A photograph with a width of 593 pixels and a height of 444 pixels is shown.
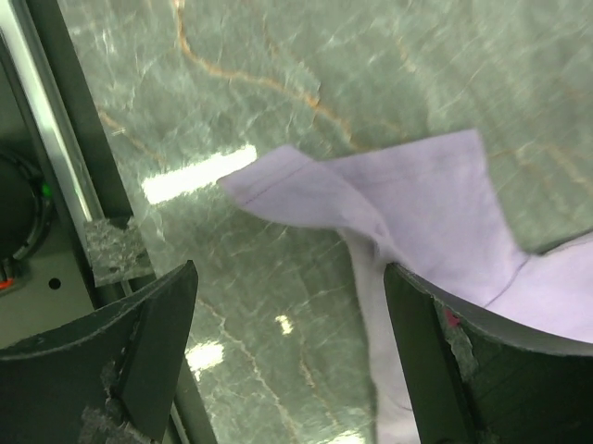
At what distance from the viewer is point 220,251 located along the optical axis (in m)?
0.21

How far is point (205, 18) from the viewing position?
0.689 ft

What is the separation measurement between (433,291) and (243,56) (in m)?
0.17

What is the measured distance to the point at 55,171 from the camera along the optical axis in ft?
0.66

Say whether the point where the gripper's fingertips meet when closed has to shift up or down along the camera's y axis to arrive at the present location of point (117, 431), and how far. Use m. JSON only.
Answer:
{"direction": "down", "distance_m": 0.028}

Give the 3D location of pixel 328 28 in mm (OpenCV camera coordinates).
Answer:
(20, -118, 219)

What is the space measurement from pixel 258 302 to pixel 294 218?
0.179 feet

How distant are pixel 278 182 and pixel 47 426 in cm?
16.5

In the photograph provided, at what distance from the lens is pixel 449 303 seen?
0.10 m

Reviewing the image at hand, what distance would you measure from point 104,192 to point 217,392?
0.447ft

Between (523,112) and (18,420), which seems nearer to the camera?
(18,420)

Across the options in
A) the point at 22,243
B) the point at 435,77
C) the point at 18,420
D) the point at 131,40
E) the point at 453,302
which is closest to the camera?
the point at 18,420

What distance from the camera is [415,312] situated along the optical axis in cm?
11.4

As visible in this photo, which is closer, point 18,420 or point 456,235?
point 18,420

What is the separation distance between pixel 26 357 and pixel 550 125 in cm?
29.1

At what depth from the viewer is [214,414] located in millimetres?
215

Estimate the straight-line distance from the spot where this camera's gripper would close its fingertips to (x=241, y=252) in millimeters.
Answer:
72

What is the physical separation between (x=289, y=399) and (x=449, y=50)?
0.24 metres

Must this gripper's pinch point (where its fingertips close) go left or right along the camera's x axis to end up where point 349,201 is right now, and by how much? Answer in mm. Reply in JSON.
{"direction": "right", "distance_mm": 34}

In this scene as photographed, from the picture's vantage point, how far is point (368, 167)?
22.1 cm

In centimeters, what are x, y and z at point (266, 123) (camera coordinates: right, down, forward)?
(-1.7, -5.9, 21.5)

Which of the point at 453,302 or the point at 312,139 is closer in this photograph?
the point at 453,302

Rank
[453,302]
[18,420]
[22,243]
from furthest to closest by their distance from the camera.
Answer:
[22,243] → [453,302] → [18,420]

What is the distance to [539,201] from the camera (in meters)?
0.24

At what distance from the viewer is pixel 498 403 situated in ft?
0.22

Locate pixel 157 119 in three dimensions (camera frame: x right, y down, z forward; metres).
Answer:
(-0.079, -0.059, 0.208)

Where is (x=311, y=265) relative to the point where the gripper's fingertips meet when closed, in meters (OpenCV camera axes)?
(0.012, 0.005, 0.071)
